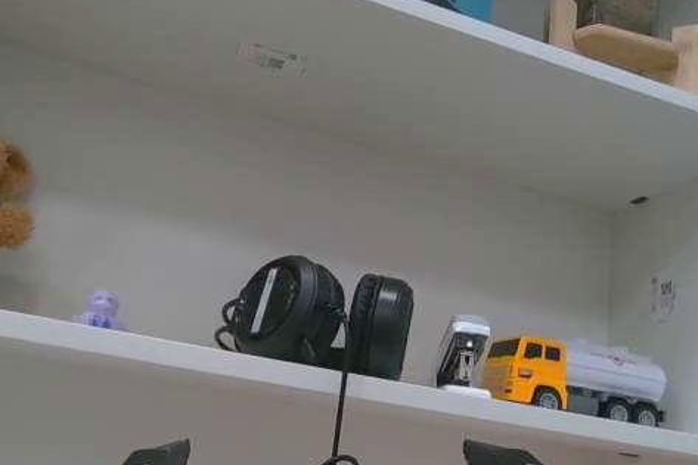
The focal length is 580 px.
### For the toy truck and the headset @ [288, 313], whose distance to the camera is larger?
the toy truck

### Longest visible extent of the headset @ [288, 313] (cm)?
14.8 cm

